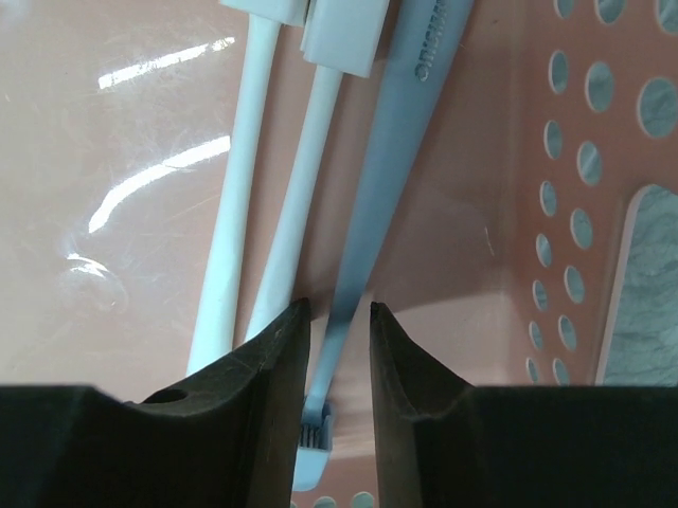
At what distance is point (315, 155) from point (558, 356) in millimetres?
85

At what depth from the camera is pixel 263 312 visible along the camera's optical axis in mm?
147

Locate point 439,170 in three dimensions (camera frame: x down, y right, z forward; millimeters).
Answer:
(-23, 28, 127)

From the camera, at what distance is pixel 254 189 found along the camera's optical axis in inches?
5.12

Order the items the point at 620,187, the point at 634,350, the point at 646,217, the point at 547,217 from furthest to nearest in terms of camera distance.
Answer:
the point at 634,350 → the point at 646,217 → the point at 547,217 → the point at 620,187

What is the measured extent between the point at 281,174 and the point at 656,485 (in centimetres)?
11.1

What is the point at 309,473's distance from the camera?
0.537ft

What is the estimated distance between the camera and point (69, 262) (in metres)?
0.141

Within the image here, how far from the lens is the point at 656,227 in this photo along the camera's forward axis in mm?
139

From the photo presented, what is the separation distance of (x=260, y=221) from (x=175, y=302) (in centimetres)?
4.1

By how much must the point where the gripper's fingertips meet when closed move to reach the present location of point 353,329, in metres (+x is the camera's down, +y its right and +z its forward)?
(0.008, 0.005, 0.006)

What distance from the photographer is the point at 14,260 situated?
141 millimetres

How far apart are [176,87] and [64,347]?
0.101 meters

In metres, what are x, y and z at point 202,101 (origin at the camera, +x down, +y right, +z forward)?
(-0.039, -0.034, 0.117)

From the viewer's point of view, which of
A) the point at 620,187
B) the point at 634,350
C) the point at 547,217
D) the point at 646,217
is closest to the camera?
the point at 620,187

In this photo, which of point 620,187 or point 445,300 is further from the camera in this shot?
point 445,300

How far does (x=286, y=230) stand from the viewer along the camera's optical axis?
133mm

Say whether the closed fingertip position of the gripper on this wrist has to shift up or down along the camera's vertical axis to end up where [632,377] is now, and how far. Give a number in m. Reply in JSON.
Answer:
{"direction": "down", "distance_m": 0.030}

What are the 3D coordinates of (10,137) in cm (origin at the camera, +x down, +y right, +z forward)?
(-3.0, -8.5, 12.1)

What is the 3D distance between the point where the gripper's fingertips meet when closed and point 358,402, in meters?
0.046

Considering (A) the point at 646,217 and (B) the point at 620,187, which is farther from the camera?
(A) the point at 646,217

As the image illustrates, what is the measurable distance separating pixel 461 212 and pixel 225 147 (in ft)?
0.226

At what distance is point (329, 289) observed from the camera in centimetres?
14.7

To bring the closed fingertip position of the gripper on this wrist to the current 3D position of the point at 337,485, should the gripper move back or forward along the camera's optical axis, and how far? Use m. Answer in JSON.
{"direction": "forward", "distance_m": 0.033}

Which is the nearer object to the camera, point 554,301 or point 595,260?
point 595,260

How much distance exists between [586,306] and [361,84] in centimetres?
7.6

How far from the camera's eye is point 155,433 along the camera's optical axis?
0.042m
